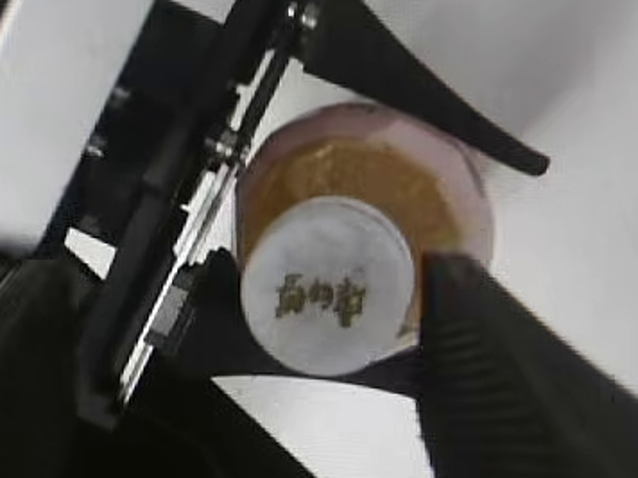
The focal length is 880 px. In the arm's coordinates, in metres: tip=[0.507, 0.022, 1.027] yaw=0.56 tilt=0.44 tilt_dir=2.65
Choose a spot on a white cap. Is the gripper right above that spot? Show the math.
White cap: pixel (328, 273)
Where the gripper would land: (287, 277)
Error right in the image ≈ 0.008 m
Error up in the image ≈ 0.001 m
Image right, in the arm's axes = (cos(yaw), sin(yaw)) = (cos(0.56), sin(0.56)) = (0.847, 0.531)
Image up, in the arm's axes = (-sin(yaw), cos(yaw)) = (-0.531, 0.847)
Move = error right × image right + error up × image up = 0.008 × (0.847, 0.531) + 0.001 × (-0.531, 0.847) = (0.006, 0.005) m
Target = tip + move = (0.507, 0.022) + (0.006, 0.005) = (0.513, 0.027) m
Distance to move = √(0.006² + 0.005²) = 0.008 m
Lined up (within 0.02 m)? 0.008 < 0.02, so yes
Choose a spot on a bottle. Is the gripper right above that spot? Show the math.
Bottle: pixel (341, 308)
Where the gripper would land: (287, 277)
Error right in the image ≈ 0.010 m
Error up in the image ≈ -0.005 m
Image right, in the arm's axes = (cos(yaw), sin(yaw)) = (cos(0.56), sin(0.56)) = (0.847, 0.531)
Image up, in the arm's axes = (-sin(yaw), cos(yaw)) = (-0.531, 0.847)
Move = error right × image right + error up × image up = 0.010 × (0.847, 0.531) + (-0.005) × (-0.531, 0.847) = (0.011, 0.001) m
Target = tip + move = (0.507, 0.022) + (0.011, 0.001) = (0.518, 0.023) m
Distance to move = √(0.011² + 0.001²) = 0.011 m
Lined up (within 0.02 m)? 0.011 < 0.02, so yes
